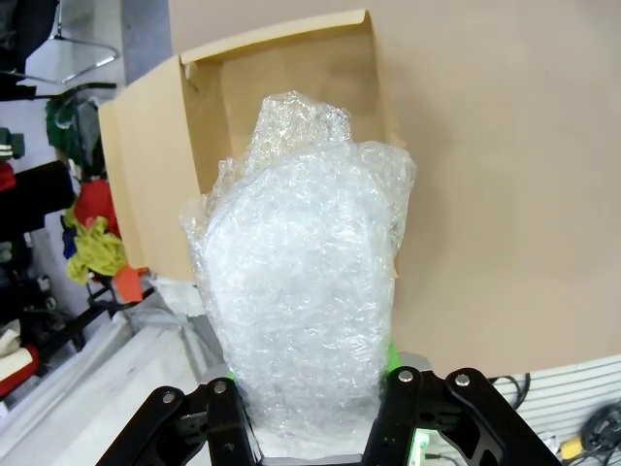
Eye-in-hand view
**Question:** distance from camera to the surface at (350, 71) (mm)? Answer in JSON.
**Answer:** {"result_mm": 347}

**Question:** What's the distance from my viewpoint to the surface at (113, 106) (mm)? Answer in JSON.
**Answer:** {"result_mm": 393}

**Question:** Is the surface at (562, 390) nearer the camera than the surface at (612, 256), or is it the reverse? Answer in JSON.
**Answer:** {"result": "surface at (612, 256)"}

